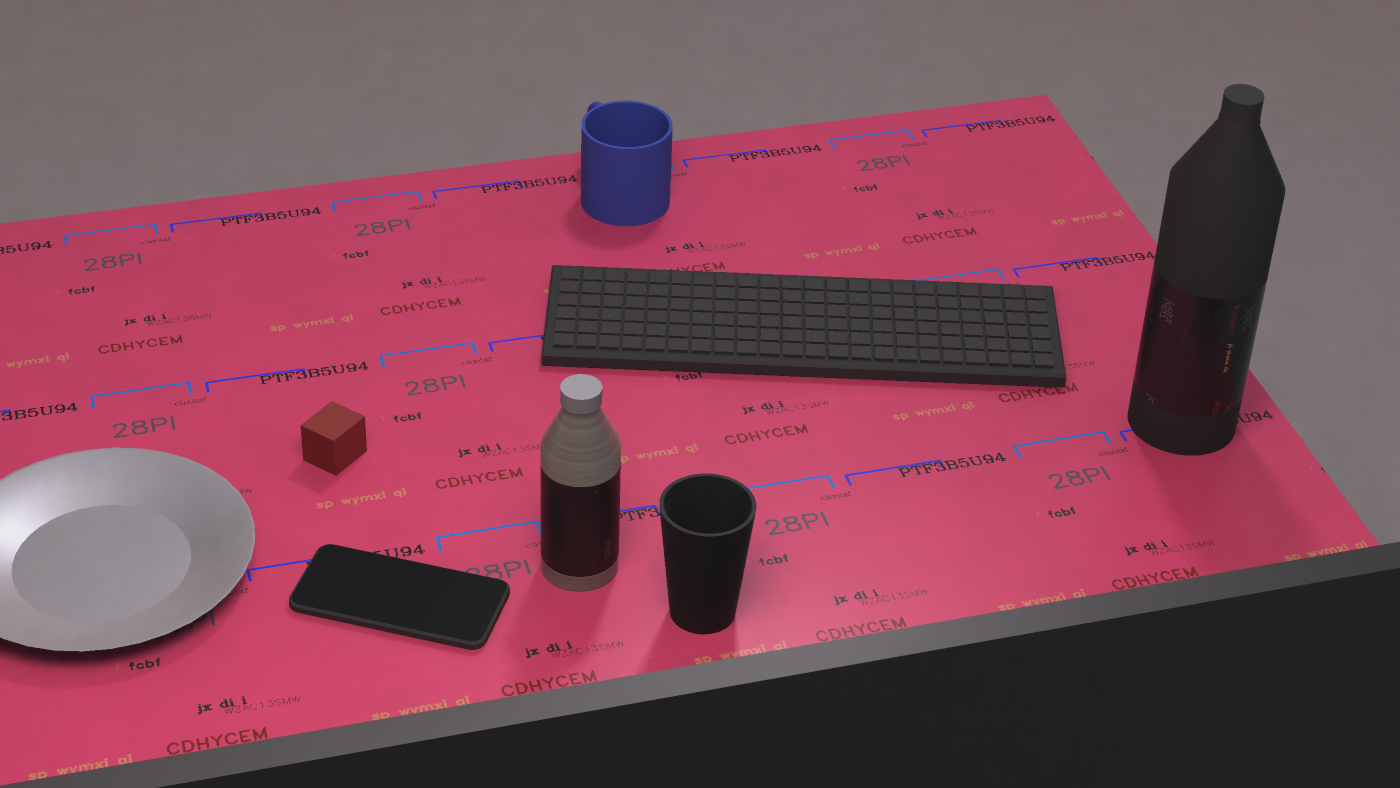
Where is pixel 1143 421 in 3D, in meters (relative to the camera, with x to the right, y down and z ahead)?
(0.357, 0.022, 2.076)

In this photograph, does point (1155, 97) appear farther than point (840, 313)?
Yes

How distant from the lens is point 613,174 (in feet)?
7.447

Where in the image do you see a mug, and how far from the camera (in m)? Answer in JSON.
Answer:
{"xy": [625, 162], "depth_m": 2.260}

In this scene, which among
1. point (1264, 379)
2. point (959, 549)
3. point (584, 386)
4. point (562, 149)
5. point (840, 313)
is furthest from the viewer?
point (562, 149)

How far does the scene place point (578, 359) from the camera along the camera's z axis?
212.8cm

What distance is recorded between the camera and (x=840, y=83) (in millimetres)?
4307

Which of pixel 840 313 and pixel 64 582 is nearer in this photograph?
pixel 64 582

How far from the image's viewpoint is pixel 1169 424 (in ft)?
6.753

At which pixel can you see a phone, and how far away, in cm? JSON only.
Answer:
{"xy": [400, 596], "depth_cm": 189.5}

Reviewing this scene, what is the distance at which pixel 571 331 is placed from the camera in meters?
2.146

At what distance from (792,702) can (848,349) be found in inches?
32.15

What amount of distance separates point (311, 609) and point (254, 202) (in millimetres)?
553

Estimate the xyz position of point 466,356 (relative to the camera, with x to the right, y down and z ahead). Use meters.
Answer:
(-0.194, -0.031, 2.142)

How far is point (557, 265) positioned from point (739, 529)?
1.571 feet

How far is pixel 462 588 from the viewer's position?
1904 millimetres

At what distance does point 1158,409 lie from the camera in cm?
205.7

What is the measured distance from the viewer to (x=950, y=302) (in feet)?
7.212

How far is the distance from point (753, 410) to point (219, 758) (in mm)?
880
